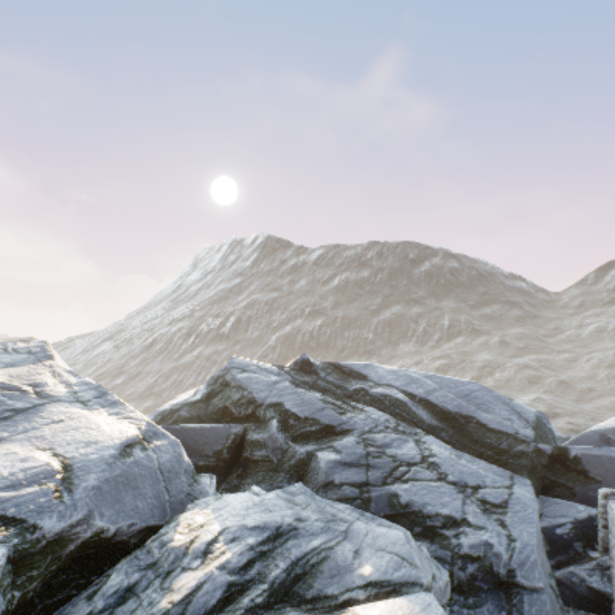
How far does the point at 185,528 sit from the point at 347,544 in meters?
3.19

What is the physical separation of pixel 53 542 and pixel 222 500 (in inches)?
151

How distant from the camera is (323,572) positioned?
8052 mm

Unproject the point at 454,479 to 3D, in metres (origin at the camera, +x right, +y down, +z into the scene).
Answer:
(4.03, 4.79, 13.03)

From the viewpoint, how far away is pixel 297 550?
329 inches

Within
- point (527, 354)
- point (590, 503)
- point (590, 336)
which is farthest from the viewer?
point (590, 336)

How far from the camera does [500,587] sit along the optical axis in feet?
34.7

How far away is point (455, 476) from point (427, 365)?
60012mm

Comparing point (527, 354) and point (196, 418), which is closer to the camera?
point (196, 418)

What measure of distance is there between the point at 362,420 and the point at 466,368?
5504 cm

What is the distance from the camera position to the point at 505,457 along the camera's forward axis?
51.8ft

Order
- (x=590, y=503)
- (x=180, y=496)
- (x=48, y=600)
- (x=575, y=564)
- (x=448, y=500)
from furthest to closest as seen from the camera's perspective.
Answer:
(x=590, y=503) → (x=575, y=564) → (x=448, y=500) → (x=180, y=496) → (x=48, y=600)

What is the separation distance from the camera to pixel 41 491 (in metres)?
7.70

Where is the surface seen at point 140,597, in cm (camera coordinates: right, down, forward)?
(-270, 472, 742)

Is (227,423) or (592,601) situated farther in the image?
(227,423)

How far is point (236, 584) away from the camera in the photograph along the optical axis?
24.1 feet

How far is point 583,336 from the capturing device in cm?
7873

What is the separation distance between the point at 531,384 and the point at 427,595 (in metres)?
57.6

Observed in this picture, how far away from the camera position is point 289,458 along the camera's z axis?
14.2 m

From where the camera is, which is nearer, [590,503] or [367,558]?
[367,558]

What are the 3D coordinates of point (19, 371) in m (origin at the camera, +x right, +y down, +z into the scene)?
(-7.54, 1.81, 12.92)

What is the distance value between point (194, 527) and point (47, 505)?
9.65ft

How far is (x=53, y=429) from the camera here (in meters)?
10.2
